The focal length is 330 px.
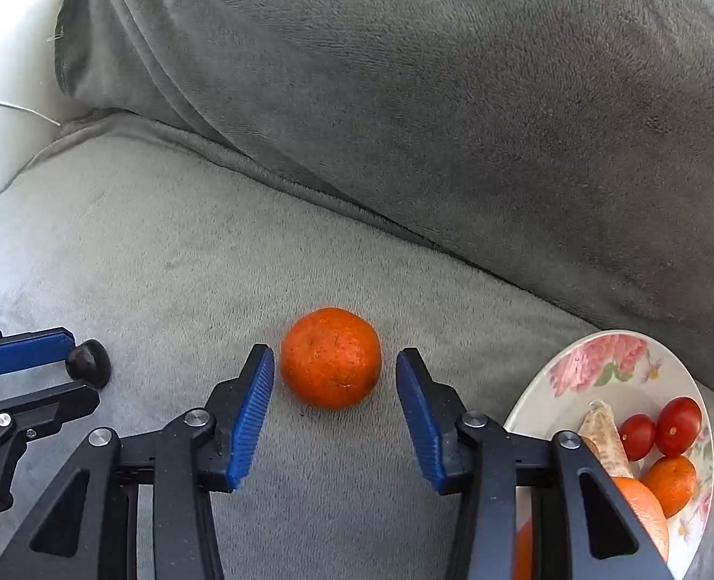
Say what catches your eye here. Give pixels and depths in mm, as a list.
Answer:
- mandarin (331, 358): 117 mm
- floral plate (595, 367): 127 mm
- tall blanket-covered hump (438, 90): 107 mm

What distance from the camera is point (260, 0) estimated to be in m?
0.095

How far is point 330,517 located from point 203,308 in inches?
4.52

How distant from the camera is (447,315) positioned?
0.165 meters

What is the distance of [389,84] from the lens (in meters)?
0.113

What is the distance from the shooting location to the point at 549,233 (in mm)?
144

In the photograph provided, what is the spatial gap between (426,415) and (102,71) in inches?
13.60

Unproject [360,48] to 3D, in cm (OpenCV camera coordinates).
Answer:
(0.3, -9.1, 10.3)

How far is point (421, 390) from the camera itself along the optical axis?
0.094m

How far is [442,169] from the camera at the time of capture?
0.141 metres

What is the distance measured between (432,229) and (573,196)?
0.257 ft

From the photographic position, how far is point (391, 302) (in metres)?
0.166

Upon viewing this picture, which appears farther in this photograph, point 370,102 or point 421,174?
point 421,174

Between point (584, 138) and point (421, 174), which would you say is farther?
point (421, 174)

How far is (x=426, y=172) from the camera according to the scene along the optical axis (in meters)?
0.147

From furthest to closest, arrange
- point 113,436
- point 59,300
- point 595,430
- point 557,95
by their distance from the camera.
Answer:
point 59,300
point 595,430
point 557,95
point 113,436

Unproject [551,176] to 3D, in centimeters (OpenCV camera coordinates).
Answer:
(8.2, -4.6, 11.7)

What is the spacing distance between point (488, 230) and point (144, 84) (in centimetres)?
27.2
